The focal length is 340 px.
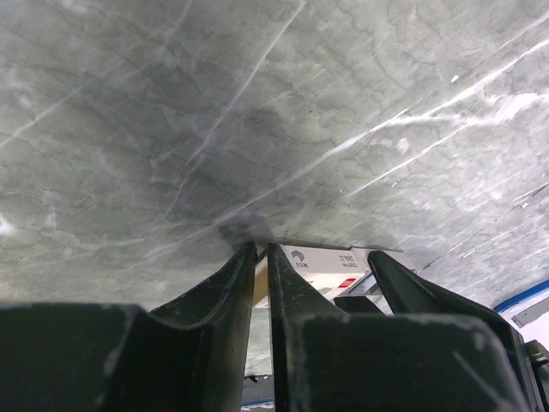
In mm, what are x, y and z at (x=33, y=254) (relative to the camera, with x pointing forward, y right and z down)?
(109, -79, 15)

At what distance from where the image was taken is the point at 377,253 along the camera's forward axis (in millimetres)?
186

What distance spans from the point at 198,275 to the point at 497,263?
0.300 meters

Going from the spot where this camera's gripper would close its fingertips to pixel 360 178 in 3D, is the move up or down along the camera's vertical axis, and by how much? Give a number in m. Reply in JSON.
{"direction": "up", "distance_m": 0.030}

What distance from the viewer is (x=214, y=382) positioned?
0.075 meters

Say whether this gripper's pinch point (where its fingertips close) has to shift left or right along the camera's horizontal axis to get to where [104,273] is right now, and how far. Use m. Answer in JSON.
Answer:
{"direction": "left", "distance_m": 0.059}

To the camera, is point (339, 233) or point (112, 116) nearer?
point (112, 116)

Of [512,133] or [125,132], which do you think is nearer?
[125,132]

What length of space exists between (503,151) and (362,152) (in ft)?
0.295

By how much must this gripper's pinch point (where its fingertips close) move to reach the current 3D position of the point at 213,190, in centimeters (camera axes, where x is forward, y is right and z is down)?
(-3.4, -1.5, -2.4)

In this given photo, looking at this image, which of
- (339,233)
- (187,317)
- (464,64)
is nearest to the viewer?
(187,317)

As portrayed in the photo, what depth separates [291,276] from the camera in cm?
10.1

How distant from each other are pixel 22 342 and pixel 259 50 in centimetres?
7.8

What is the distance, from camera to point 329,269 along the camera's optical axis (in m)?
0.159

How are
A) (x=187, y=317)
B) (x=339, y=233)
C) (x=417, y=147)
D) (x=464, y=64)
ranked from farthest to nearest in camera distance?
1. (x=339, y=233)
2. (x=417, y=147)
3. (x=464, y=64)
4. (x=187, y=317)

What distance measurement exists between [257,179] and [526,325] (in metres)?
0.605

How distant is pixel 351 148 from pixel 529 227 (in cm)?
23.4

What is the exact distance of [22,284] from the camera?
117 millimetres

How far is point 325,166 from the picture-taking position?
0.127 meters

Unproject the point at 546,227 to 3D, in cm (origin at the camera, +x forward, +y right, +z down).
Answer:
(29.0, 23.9, 1.7)

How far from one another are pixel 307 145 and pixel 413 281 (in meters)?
0.106

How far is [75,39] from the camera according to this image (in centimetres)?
7.0

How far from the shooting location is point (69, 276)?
0.402ft

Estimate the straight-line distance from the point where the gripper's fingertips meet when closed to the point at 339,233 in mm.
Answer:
43

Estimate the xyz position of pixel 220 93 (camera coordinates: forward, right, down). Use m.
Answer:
(0.091, -0.014, -0.031)

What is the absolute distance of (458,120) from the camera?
0.444 feet

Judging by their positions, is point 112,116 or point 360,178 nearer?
point 112,116
